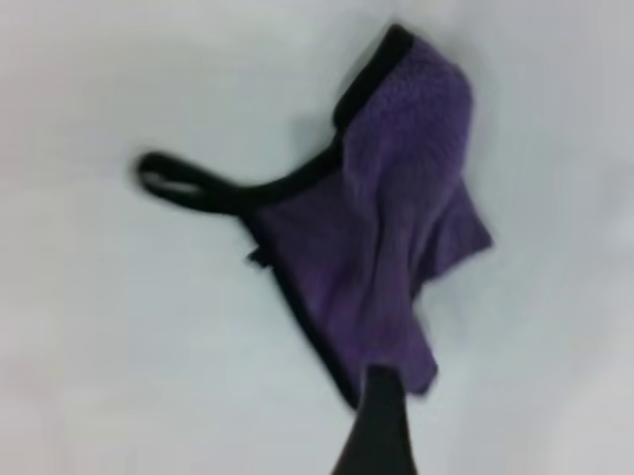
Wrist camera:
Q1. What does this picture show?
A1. A crumpled purple cloth with black edging and a hanging loop lies on a white surface, with a dark gripper tip at the bottom edge.

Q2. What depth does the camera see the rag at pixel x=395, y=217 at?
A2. Maybe 24.7 centimeters.

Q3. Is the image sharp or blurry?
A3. Blurry and out of focus.

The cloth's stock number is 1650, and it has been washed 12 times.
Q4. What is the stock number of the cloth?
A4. The cloth's stock number is 1650.

